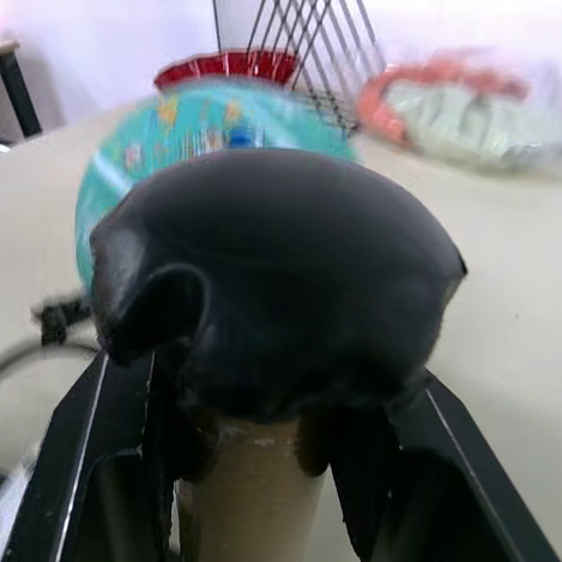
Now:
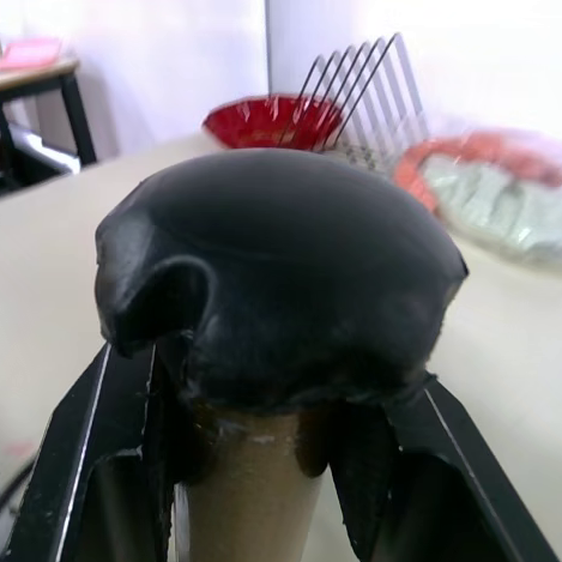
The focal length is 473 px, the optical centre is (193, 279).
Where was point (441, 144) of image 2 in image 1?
[401, 70]
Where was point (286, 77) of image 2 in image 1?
[234, 31]
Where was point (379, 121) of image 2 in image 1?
[333, 63]
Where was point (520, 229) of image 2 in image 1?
[491, 138]
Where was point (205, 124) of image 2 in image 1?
[155, 83]
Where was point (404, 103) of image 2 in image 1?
[357, 40]
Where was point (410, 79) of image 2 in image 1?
[361, 15]
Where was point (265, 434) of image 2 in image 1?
on the gripper
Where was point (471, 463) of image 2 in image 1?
on the gripper
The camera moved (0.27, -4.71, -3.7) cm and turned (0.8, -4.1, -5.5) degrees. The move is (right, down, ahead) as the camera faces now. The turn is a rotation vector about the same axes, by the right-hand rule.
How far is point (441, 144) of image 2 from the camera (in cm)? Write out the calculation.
Same point in image 1: (401, 70)
Lens distortion: small
Without the rotation = (401, 70) rotated by (-0.8, 4.1, 5.5) degrees = (461, 93)
Shift in y = 93 - 144 = -51 px
Pixels from centre = 93 - 279 = -186 px
Depth = (focal length * move down - pixels from centre * move ahead) / shift = (473 * (-4.71) - (-186) * (-3.7)) / (-51) = (-2227.83 - 688.2) / (-51) = -2916.03 / (-51) = 57.2 cm
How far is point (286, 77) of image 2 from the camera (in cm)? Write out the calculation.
Same point in image 1: (234, 31)
Lens distortion: small
Without the rotation = (234, 31) rotated by (-0.8, 4.1, 5.5) degrees = (291, 43)
Shift in y = 43 - 77 = -34 px
Pixels from centre = 43 - 279 = -236 px
Depth = (focal length * move down - pixels from centre * move ahead) / shift = (473 * (-4.71) - (-236) * (-3.7)) / (-34) = (-2227.83 - 873.2) / (-34) = -3101.03 / (-34) = 91.2 cm
